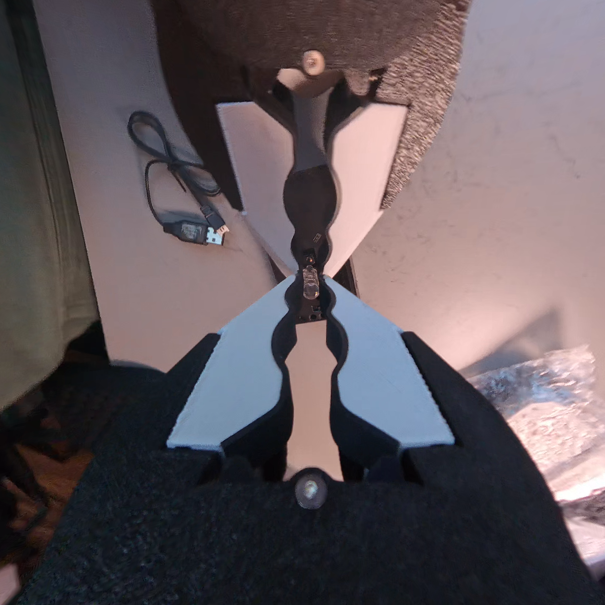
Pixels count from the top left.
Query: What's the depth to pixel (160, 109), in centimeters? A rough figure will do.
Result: 21 cm
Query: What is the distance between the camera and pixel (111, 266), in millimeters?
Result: 265 mm
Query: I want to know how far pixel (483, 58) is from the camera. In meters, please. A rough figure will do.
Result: 0.16 m
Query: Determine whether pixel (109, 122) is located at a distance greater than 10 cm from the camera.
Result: yes
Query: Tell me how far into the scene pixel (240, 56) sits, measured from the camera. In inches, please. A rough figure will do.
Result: 3 in
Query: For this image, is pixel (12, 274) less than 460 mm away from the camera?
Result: yes
